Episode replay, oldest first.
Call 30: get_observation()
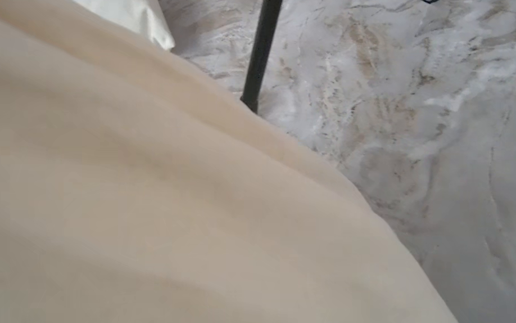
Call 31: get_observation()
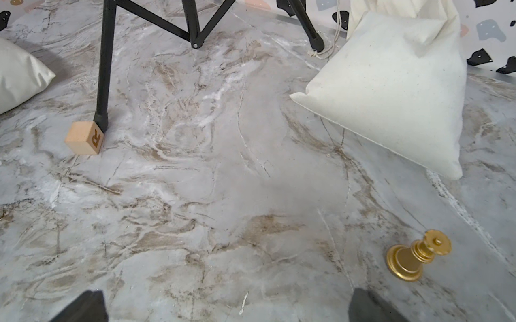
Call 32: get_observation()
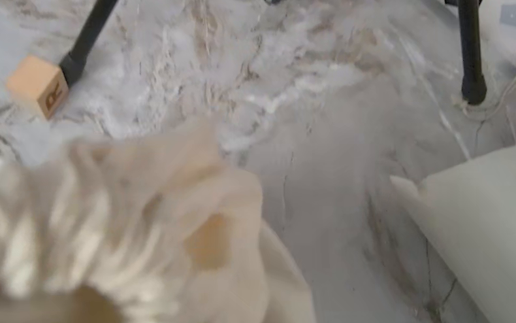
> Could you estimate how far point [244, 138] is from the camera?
13.5 inches
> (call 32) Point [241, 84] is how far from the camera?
14.3 inches
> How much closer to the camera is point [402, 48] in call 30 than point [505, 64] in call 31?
4.6 inches
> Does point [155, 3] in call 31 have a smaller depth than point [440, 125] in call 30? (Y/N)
N
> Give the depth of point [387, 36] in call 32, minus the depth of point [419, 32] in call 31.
4.8 inches
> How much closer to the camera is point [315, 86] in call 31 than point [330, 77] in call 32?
2.0 inches
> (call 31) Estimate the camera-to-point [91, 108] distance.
14.6 inches
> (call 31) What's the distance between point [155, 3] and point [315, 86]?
14.7 inches
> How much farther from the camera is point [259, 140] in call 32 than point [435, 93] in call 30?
2.7 inches
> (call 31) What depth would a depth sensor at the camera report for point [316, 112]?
13.4 inches
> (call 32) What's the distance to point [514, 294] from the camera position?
11.0 inches
